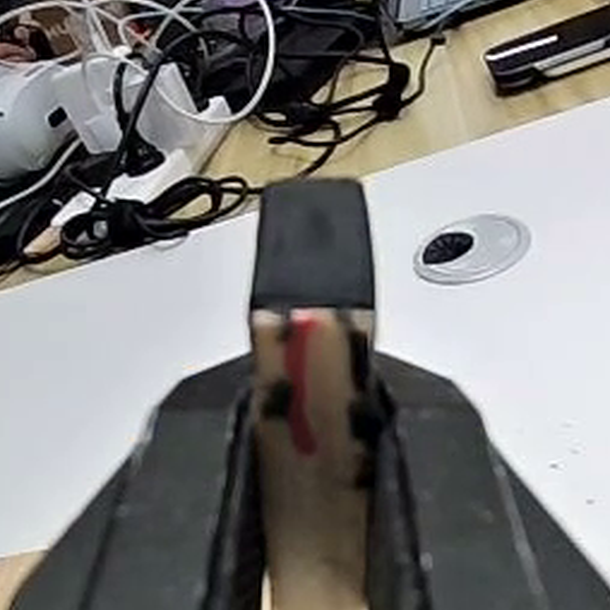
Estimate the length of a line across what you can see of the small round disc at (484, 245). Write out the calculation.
Physical size ≈ 5.7 cm
Edge pixels: (415, 268), (527, 231)
Size in pixels = √((527 - 415)² + (268 - 231)²) = 118 px
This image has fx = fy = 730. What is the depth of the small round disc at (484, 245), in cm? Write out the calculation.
Distance from the camera = focal length · physical size / size in pixels = 730 · 5.7 / 118 = 35.3 cm
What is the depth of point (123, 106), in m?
0.595
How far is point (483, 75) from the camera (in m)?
0.578
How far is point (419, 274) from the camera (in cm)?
36.1
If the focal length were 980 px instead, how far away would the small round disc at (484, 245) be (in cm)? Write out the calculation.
Distance from the camera = focal length · physical size / size in pixels = 980 · 5.7 / 118 = 47.3 cm
